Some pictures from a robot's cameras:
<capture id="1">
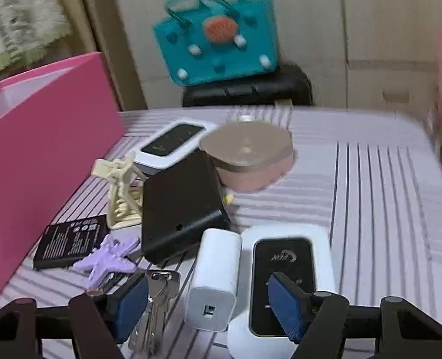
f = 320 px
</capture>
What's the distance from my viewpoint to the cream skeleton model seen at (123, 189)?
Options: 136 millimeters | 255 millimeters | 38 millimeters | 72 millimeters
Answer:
255 millimeters
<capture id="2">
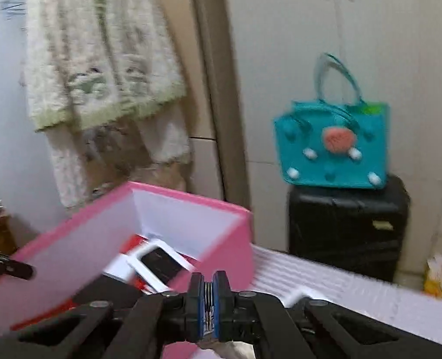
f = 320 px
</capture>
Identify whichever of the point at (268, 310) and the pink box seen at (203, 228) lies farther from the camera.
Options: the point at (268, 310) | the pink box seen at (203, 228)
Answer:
the pink box seen at (203, 228)
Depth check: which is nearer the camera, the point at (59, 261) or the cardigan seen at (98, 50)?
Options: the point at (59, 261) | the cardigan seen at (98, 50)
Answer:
the point at (59, 261)
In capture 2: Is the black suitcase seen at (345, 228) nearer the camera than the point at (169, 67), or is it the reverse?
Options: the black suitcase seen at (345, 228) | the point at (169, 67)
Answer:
the black suitcase seen at (345, 228)
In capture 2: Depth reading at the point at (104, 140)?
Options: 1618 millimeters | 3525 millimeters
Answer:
1618 millimeters
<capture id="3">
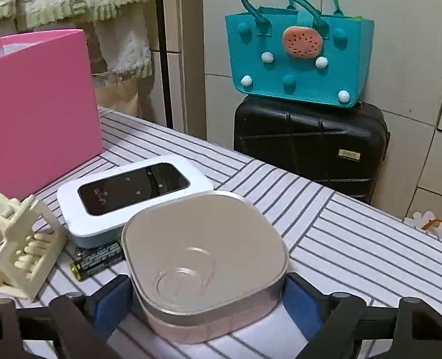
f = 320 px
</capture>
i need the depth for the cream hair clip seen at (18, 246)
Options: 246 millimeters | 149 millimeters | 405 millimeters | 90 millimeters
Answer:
149 millimeters
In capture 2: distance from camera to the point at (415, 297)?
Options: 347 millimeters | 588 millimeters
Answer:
347 millimeters
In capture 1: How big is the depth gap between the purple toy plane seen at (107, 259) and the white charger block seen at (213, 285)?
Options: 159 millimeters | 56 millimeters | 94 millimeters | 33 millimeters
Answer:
56 millimeters
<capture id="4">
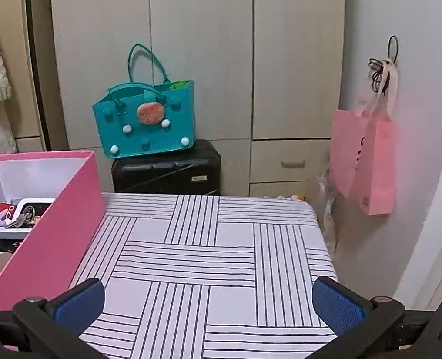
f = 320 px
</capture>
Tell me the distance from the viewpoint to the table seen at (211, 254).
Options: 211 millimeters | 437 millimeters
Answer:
437 millimeters
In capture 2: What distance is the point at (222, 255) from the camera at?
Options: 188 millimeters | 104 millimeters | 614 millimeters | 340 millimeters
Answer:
340 millimeters
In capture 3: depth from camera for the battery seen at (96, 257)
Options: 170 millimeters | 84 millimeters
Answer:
170 millimeters
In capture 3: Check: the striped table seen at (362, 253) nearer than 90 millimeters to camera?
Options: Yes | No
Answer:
No
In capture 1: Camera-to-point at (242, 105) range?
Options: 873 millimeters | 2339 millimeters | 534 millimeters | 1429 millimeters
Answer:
873 millimeters
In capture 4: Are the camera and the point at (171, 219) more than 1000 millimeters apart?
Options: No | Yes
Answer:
No
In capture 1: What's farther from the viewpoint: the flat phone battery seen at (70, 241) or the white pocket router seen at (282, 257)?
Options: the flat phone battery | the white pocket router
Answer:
the flat phone battery
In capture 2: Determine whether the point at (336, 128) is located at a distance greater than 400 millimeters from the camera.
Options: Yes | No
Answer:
Yes
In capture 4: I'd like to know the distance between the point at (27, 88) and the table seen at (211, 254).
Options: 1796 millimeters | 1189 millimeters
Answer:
1189 millimeters
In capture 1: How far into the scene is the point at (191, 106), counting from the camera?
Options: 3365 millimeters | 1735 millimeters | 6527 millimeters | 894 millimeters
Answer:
894 millimeters
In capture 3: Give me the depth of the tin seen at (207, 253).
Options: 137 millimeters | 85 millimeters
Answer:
137 millimeters
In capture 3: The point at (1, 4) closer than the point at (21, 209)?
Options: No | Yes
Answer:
No
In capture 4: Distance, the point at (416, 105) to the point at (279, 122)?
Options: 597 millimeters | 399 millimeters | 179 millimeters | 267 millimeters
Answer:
597 millimeters
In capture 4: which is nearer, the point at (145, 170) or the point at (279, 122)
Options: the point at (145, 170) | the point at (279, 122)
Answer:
the point at (145, 170)
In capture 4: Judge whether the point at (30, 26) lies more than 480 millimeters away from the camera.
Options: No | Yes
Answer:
Yes
